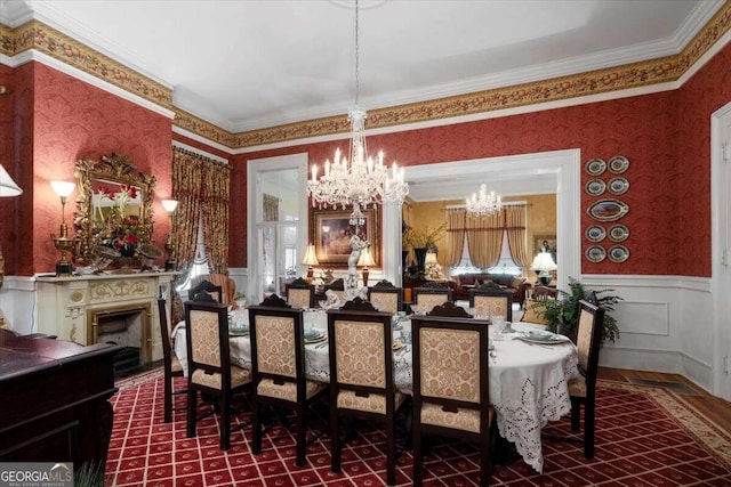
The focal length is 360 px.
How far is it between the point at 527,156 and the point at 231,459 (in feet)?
15.0

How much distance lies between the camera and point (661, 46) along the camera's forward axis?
4035 millimetres

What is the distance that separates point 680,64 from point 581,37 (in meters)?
1.19

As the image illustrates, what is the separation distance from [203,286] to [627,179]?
4.98 meters

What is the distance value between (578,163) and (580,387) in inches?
120

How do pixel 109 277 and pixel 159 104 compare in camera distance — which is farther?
pixel 159 104

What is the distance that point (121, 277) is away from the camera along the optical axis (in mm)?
4164

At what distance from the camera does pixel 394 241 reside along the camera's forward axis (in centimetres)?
550

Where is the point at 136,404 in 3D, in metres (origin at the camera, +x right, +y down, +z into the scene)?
(-2.08, 1.46, 3.31)

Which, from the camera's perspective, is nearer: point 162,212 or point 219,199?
point 162,212

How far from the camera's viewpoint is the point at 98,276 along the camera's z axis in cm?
388

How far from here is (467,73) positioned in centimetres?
470

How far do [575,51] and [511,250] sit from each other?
23.4 ft

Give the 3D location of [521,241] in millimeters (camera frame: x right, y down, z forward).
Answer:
(4500, -66, 10523)

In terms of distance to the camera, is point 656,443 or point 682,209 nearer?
point 656,443

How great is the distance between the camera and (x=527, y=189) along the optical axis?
998 cm

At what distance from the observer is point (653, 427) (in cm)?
284

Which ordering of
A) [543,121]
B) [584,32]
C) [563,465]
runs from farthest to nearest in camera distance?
1. [543,121]
2. [584,32]
3. [563,465]

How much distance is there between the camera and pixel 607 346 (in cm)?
435

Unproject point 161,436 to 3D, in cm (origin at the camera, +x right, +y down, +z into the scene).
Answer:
(-154, 146, 275)

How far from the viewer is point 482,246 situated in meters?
11.0

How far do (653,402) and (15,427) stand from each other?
4.44m

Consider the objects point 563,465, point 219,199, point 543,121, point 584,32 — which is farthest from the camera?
point 219,199
